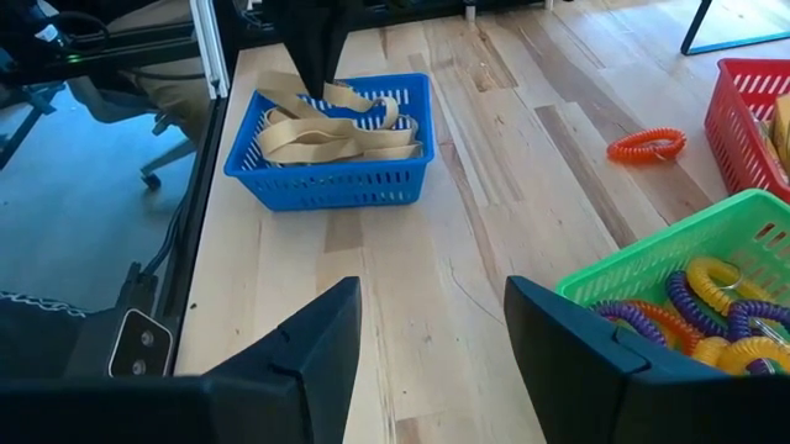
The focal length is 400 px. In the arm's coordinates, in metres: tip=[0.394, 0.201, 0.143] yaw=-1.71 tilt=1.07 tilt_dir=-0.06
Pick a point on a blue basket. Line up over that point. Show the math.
Blue basket: at (379, 183)
Going straight down, the gripper lands at: (463, 428)
Error right in the picture ≈ -0.046 m
Error up in the picture ≈ 0.162 m
Picture right, in the arm's axes = (cos(yaw), sin(yaw)) = (cos(-1.71), sin(-1.71)) = (-0.139, -0.990)
Picture up, in the arm's axes = (-sin(yaw), cos(yaw)) = (0.990, -0.139)
Move = error right · picture right + error up · picture up = -0.046 · (-0.139, -0.990) + 0.162 · (0.990, -0.139) = (0.167, 0.023) m
New position = tip + move = (0.394, 0.201) + (0.167, 0.023) = (0.561, 0.224) m
Length of the move = √(0.167² + 0.023²) = 0.169 m
Lined up before moving (within 0.02 m)? 0.169 ≥ 0.02, so no
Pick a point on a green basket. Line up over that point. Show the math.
Green basket: at (736, 232)
Going straight down, the gripper lands at: (463, 428)
Error right in the picture ≈ 0.181 m
Error up in the picture ≈ 0.100 m
Picture right, in the arm's axes = (cos(yaw), sin(yaw)) = (cos(-1.71), sin(-1.71)) = (-0.139, -0.990)
Picture up, in the arm's axes = (-sin(yaw), cos(yaw)) = (0.990, -0.139)
Move = error right · picture right + error up · picture up = 0.181 · (-0.139, -0.990) + 0.100 · (0.990, -0.139) = (0.074, -0.193) m
New position = tip + move = (0.394, 0.201) + (0.074, -0.193) = (0.468, 0.008) m
Length of the move = √(0.074² + (-0.193)²) = 0.207 m
Lined up before moving (within 0.02 m)? 0.207 ≥ 0.02, so no
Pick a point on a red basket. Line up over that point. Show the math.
Red basket: at (753, 79)
Going straight down, the gripper lands at: (463, 428)
Error right in the picture ≈ 0.263 m
Error up in the picture ≈ 0.246 m
Picture right, in the arm's axes = (cos(yaw), sin(yaw)) = (cos(-1.71), sin(-1.71)) = (-0.139, -0.990)
Picture up, in the arm's axes = (-sin(yaw), cos(yaw)) = (0.990, -0.139)
Move = error right · picture right + error up · picture up = 0.263 · (-0.139, -0.990) + 0.246 · (0.990, -0.139) = (0.207, -0.295) m
New position = tip + move = (0.394, 0.201) + (0.207, -0.295) = (0.601, -0.094) m
Length of the move = √(0.207² + (-0.295)²) = 0.360 m
Lined up before moving (within 0.02 m)? 0.360 ≥ 0.02, so no
